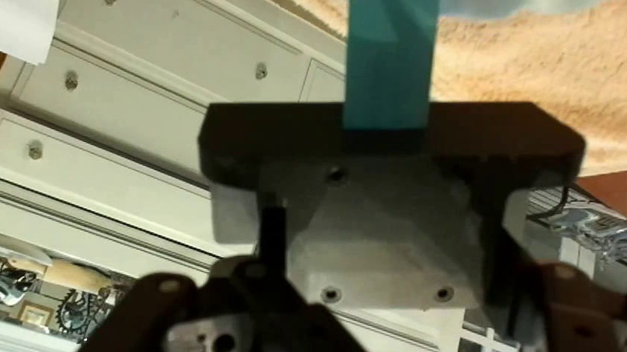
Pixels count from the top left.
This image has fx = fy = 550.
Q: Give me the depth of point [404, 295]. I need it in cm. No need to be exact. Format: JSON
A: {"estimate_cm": 16}
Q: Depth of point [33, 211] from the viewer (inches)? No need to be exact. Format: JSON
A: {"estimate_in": 45}
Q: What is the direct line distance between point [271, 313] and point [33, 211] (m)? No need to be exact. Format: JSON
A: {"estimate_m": 1.22}
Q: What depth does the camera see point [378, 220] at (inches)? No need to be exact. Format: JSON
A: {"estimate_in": 6}
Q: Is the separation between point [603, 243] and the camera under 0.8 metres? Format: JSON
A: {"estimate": false}
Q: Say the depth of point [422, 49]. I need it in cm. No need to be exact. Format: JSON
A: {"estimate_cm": 14}
